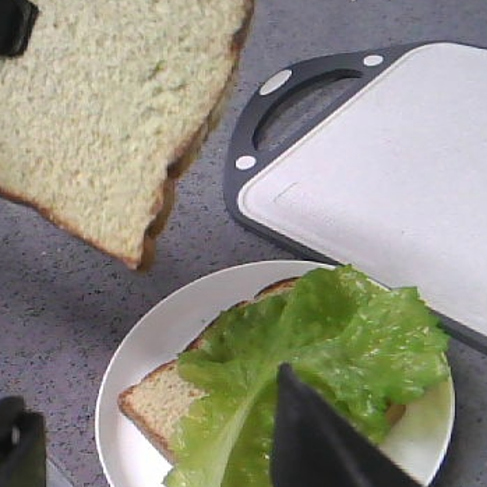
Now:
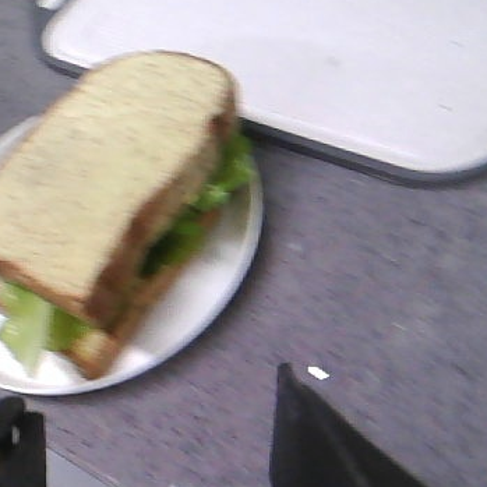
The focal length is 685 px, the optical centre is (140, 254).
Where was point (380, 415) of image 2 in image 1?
out of view
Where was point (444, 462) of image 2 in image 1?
out of view
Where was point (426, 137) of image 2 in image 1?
out of view
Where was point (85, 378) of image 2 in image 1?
out of view
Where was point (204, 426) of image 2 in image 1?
out of view
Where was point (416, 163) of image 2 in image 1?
out of view
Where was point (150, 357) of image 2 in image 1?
out of view
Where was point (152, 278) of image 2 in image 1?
hidden
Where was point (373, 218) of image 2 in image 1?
out of view
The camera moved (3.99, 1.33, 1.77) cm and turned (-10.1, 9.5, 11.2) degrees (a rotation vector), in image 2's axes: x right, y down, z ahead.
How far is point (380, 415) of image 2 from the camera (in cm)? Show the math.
Same point in image 1: out of view, so can't triangulate
Estimated depth ≈ 29.1 cm
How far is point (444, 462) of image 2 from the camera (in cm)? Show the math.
Same point in image 1: out of view, so can't triangulate
Estimated depth ≈ 27.5 cm
